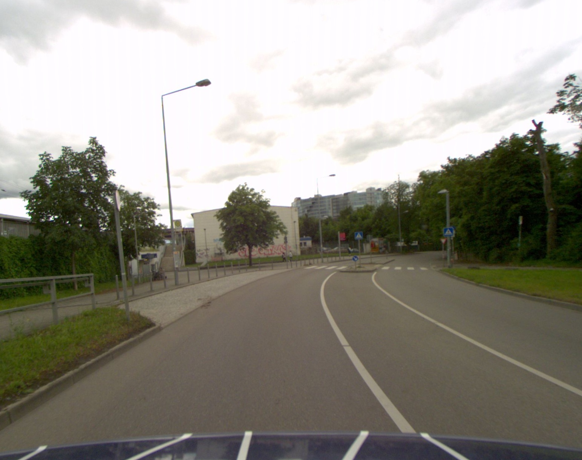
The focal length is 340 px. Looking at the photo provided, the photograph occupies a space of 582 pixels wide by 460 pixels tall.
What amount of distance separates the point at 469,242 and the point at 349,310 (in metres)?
29.1

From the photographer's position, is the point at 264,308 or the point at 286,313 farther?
the point at 264,308

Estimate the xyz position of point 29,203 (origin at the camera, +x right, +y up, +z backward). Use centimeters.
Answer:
(-1381, 142, -1666)

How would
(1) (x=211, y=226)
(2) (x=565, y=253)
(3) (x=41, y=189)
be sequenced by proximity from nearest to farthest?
(3) (x=41, y=189), (2) (x=565, y=253), (1) (x=211, y=226)

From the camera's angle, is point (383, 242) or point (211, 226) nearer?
point (211, 226)

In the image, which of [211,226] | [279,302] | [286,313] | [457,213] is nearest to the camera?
[286,313]

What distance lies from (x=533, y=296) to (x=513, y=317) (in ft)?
10.5

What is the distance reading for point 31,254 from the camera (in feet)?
53.9

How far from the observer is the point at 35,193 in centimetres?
1719

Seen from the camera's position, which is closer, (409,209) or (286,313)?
(286,313)

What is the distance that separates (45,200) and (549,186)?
1212 inches

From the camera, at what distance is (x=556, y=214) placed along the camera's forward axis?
24552mm

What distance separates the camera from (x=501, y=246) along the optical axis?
104 ft

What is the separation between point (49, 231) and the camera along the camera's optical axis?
1911cm

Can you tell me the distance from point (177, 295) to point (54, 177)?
10623mm

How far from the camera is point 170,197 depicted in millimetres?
17735

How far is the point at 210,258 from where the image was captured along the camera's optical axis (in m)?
58.5

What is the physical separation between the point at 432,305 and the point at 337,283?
7212 mm

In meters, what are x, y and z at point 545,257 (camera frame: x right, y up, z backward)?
(16.96, -2.03, -25.60)

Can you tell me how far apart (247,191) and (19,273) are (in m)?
32.4

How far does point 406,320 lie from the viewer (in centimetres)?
871

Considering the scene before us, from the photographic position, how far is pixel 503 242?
3065 centimetres

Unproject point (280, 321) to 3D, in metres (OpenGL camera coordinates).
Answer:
(-0.32, -2.34, -8.58)
